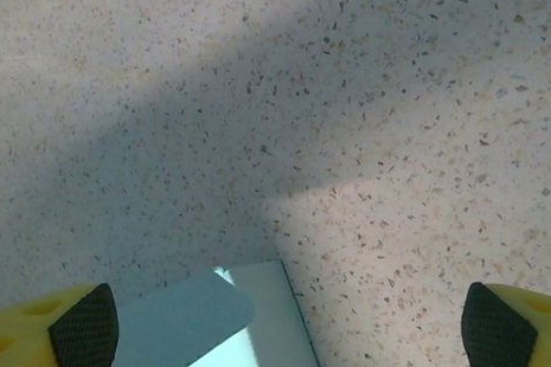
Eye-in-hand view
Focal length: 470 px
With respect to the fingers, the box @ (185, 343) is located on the left.
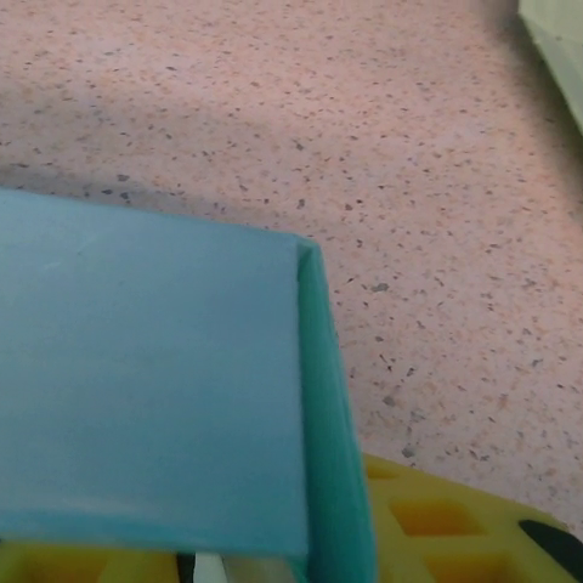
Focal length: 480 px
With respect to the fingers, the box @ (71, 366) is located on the left.
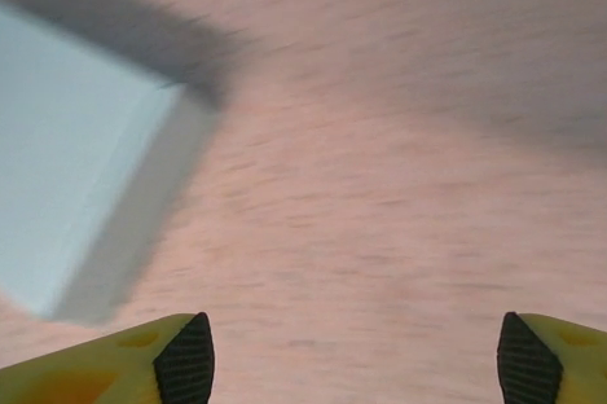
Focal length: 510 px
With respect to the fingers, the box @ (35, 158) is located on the left.
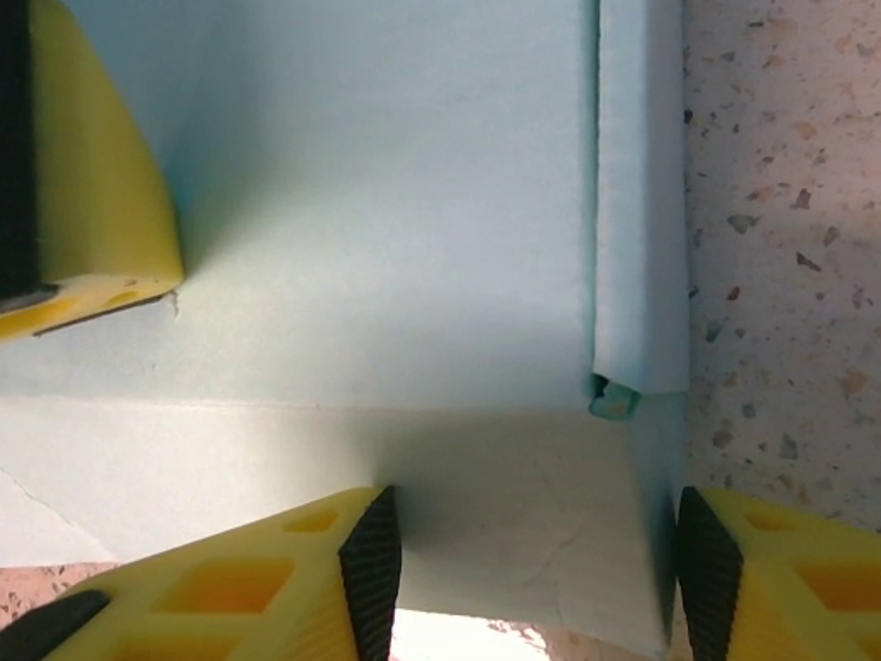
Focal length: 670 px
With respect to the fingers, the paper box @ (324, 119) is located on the left.
